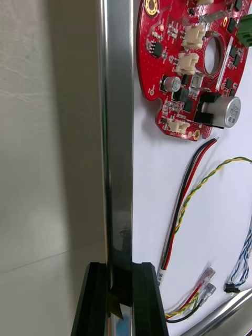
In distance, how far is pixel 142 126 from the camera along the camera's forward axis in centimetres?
12.8

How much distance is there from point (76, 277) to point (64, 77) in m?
0.125

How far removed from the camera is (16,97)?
0.093 metres

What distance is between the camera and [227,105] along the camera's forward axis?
0.397ft

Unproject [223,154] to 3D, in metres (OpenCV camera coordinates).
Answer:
(0.086, -0.011, 0.174)

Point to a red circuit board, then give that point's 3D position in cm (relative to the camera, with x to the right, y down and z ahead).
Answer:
(184, 67), at (3.4, -5.5, 11.4)

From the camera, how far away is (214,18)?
4.46 inches

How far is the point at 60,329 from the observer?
0.486ft

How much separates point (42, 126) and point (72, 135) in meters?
0.016

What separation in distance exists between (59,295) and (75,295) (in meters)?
0.012

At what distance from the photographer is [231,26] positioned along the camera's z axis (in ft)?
0.410

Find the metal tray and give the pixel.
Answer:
[118,130]

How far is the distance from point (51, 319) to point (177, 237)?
0.370 feet

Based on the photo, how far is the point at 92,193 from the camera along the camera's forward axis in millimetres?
125

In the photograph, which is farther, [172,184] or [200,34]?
[172,184]

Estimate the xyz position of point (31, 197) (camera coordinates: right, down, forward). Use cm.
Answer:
(-4.8, 1.6, 10.9)

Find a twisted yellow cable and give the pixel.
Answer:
(212, 172)

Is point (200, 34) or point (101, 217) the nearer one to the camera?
point (200, 34)

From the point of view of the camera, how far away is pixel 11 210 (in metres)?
0.107

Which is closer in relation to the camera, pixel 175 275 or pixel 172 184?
pixel 172 184
